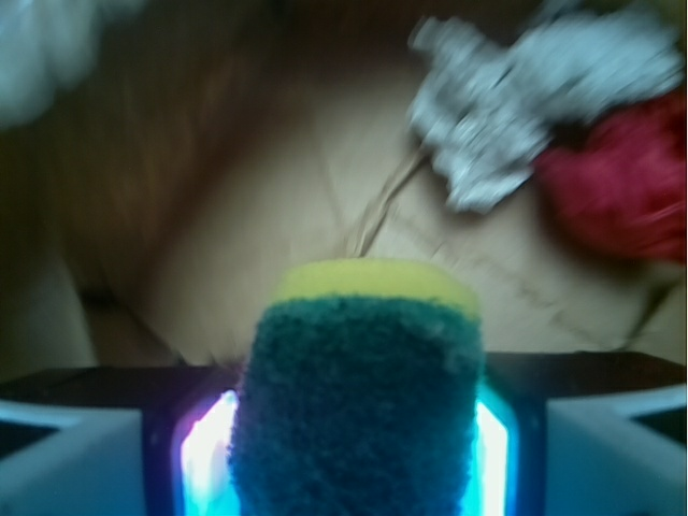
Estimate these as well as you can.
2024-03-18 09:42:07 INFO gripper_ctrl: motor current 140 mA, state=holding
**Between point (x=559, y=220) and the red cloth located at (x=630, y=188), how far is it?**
1.6 inches

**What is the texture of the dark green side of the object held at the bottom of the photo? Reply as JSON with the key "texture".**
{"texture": "rough and fibrous"}

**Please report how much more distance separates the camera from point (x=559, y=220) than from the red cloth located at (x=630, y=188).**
1.6 inches

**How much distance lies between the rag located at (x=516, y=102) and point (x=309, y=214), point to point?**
3.4 inches

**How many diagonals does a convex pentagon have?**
A convex pentagon has five diagonals.

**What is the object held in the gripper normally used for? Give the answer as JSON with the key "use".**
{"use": "scrubbing and cleaning dishes or surfaces"}

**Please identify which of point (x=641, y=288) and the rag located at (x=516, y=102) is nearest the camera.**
the rag located at (x=516, y=102)

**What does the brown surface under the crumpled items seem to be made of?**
Cardboard, by the look of it

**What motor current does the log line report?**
140 mA

